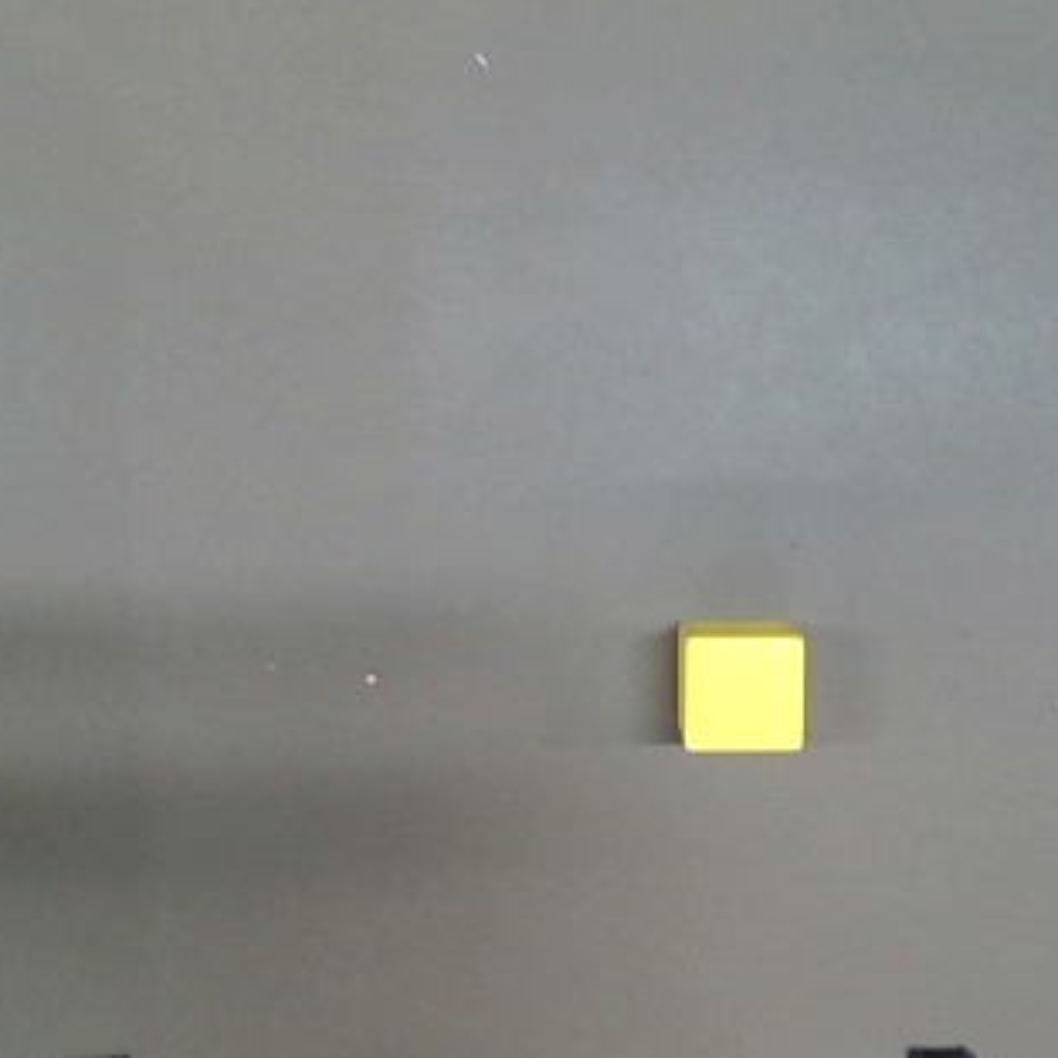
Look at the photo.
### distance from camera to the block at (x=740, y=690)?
Approximately 0.550 meters.

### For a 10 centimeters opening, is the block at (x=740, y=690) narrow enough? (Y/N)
Y.

